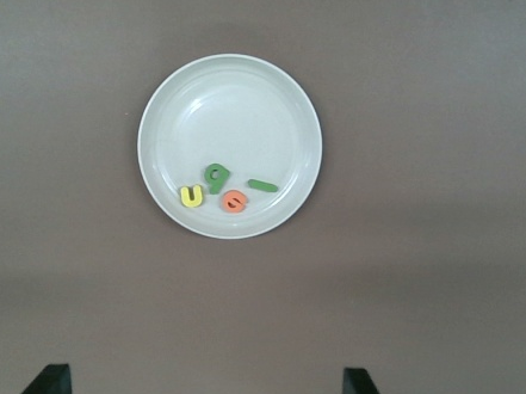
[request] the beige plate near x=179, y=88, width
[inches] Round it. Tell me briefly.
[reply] For the beige plate near x=179, y=88, the width is 8 inches.
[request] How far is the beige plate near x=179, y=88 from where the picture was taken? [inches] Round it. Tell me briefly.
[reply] From the lens, the beige plate near x=179, y=88 is about 20 inches away.
